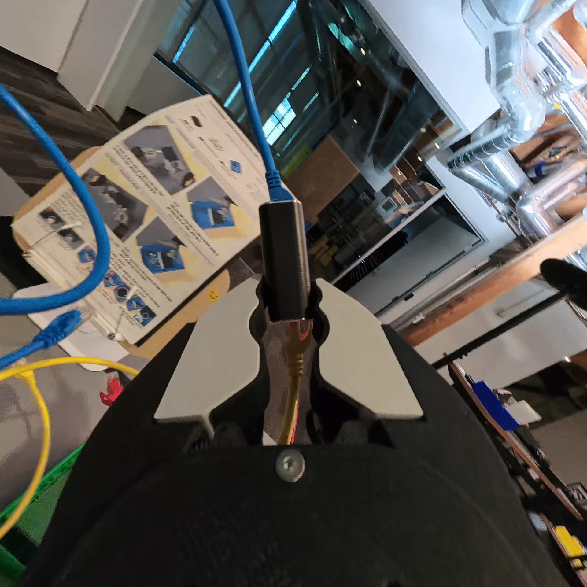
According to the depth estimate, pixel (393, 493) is 4.6 cm from the camera.
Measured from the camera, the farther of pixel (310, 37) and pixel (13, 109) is pixel (310, 37).
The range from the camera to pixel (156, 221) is 43.3 cm.
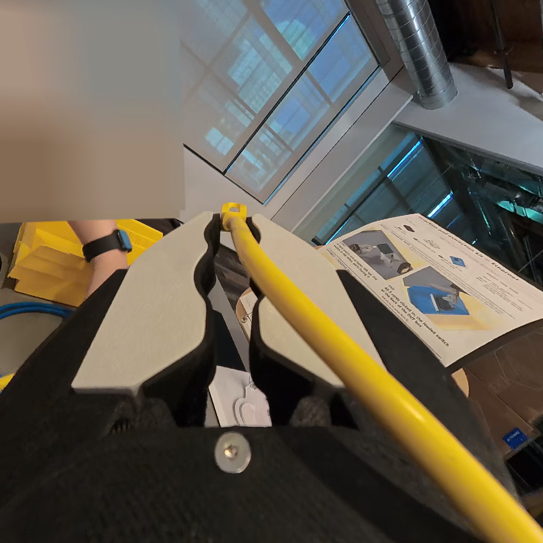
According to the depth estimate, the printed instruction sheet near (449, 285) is 53.1 cm from the camera.
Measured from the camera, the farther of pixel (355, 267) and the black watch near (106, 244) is pixel (355, 267).
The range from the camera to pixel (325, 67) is 314.6 cm.
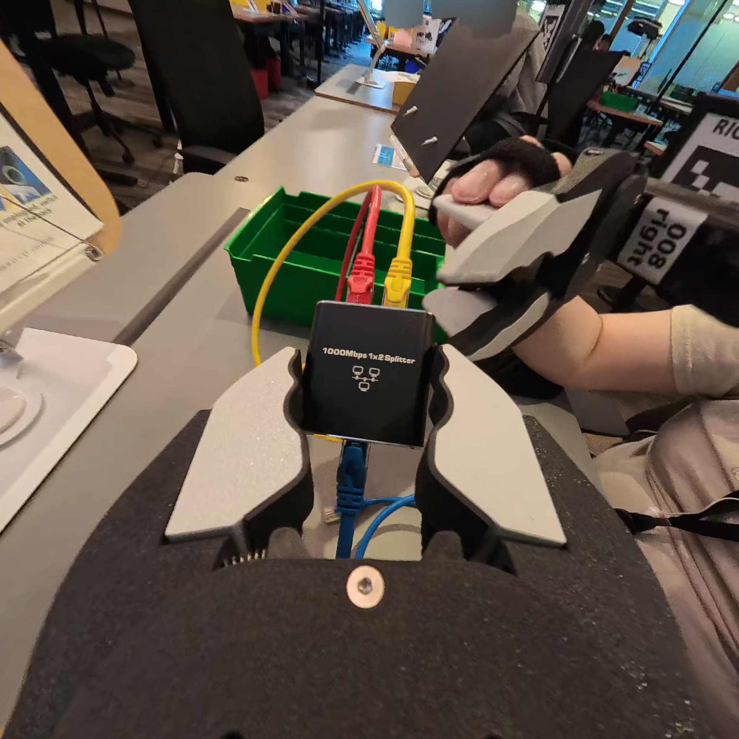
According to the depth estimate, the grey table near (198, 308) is 43.0 cm from the camera.
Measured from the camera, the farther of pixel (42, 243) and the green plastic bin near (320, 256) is the green plastic bin near (320, 256).
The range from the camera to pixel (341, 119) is 132.1 cm.
